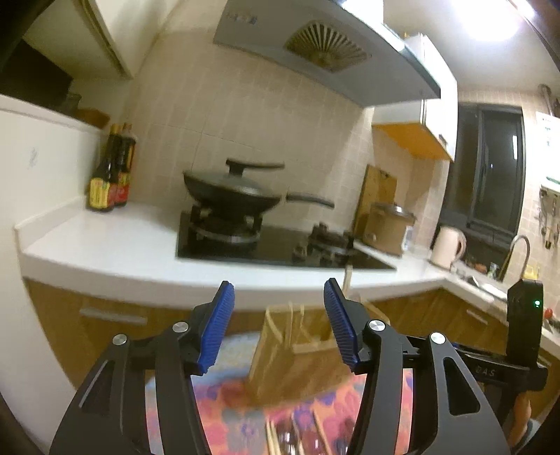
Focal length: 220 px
- nearest pick (the spot at pixel (198, 250), the spot at pixel (377, 354)): the spot at pixel (377, 354)
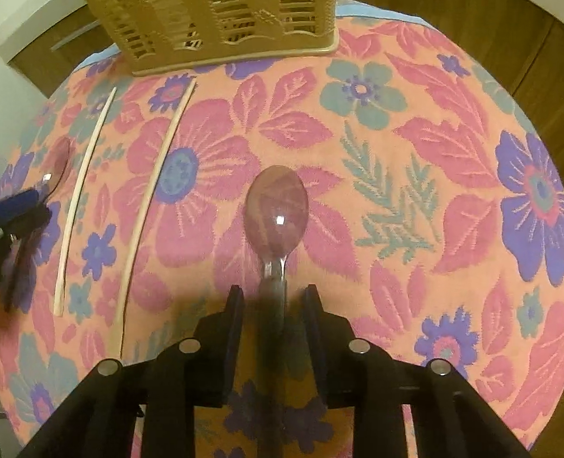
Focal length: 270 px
- nearest pick (the spot at pixel (343, 56), the spot at pixel (294, 233)): the spot at pixel (294, 233)
